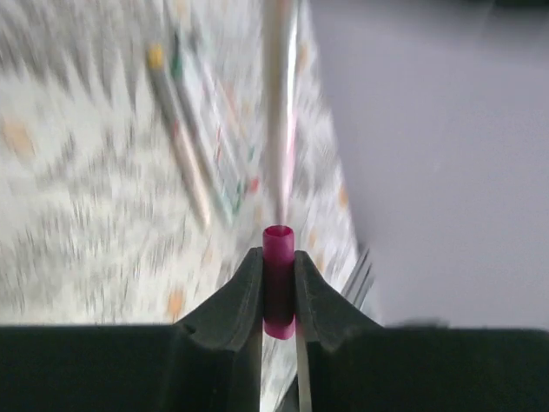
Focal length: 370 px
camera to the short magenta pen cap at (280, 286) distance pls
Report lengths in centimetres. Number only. 12.4
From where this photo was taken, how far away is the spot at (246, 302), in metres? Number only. 0.092
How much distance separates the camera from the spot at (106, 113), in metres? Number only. 0.215
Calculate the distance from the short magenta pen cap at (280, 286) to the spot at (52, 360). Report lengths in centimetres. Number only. 9.4
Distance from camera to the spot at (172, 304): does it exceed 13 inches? no
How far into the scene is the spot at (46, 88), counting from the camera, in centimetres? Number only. 18.5
